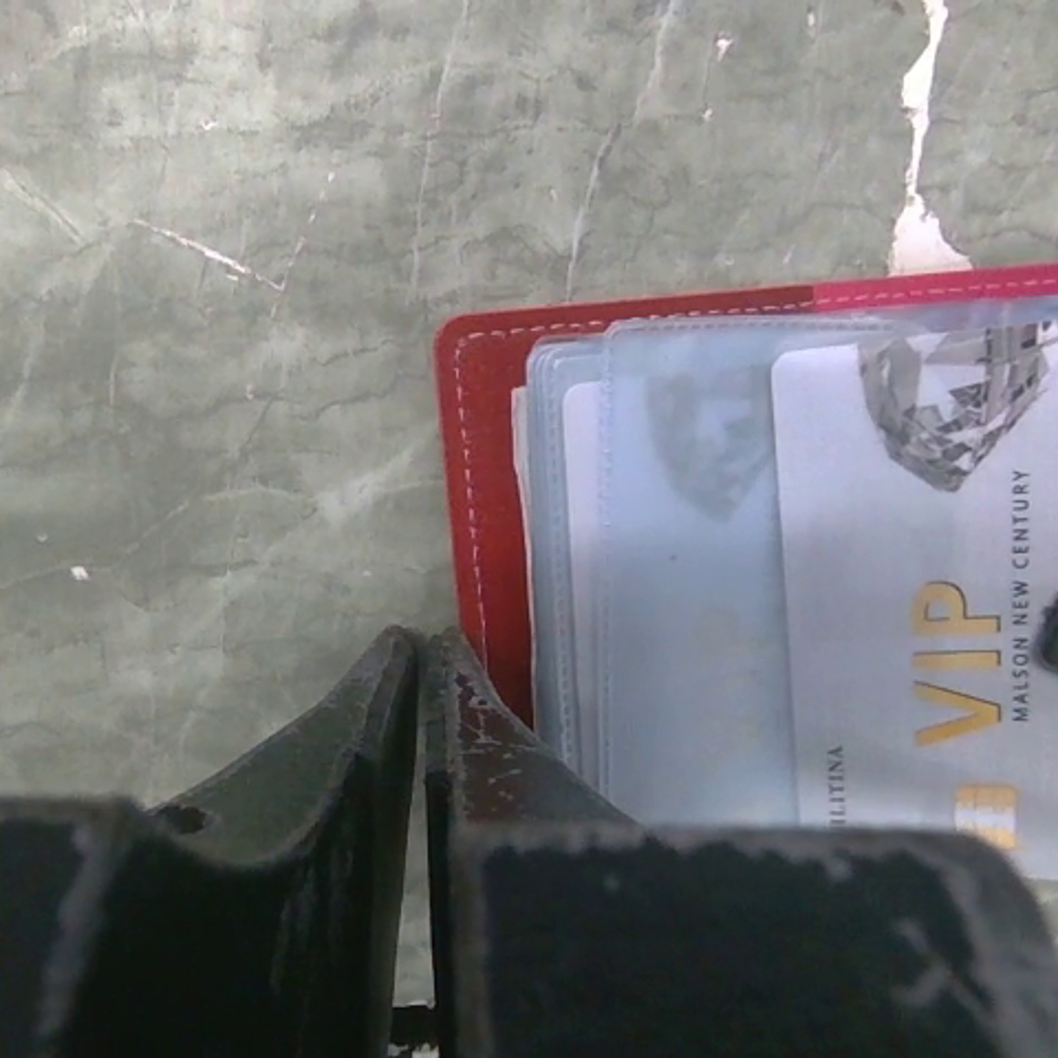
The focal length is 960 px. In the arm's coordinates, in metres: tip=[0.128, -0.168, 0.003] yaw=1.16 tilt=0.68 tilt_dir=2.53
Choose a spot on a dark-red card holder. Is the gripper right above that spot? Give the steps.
Dark-red card holder: pixel (481, 441)
Where the gripper would land: (419, 639)
Error right in the image ≈ 0.009 m
Error up in the image ≈ 0.032 m
Image right, in the arm's axes = (cos(yaw), sin(yaw)) = (cos(1.16), sin(1.16)) = (0.399, 0.917)
Image up, in the arm's axes = (-sin(yaw), cos(yaw)) = (-0.917, 0.399)
Move = error right · image right + error up · image up = 0.009 · (0.399, 0.917) + 0.032 · (-0.917, 0.399) = (-0.026, 0.021) m
New position = tip + move = (0.128, -0.168) + (-0.026, 0.021) = (0.102, -0.147) m
Length of the move = √((-0.026)² + 0.021²) = 0.033 m
Lined up (within 0.02 m)? 0.033 ≥ 0.02, so no
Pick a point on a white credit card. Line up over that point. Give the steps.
White credit card: pixel (962, 596)
Where the gripper would land: (419, 639)
Error right in the image ≈ 0.077 m
Error up in the image ≈ 0.011 m
Image right, in the arm's axes = (cos(yaw), sin(yaw)) = (cos(1.16), sin(1.16)) = (0.399, 0.917)
Image up, in the arm's axes = (-sin(yaw), cos(yaw)) = (-0.917, 0.399)
Move = error right · image right + error up · image up = 0.077 · (0.399, 0.917) + 0.011 · (-0.917, 0.399) = (0.021, 0.075) m
New position = tip + move = (0.128, -0.168) + (0.021, 0.075) = (0.149, -0.093) m
Length of the move = √(0.021² + 0.075²) = 0.078 m
Lined up to begin with (within 0.02 m)? 0.078 ≥ 0.02, so no
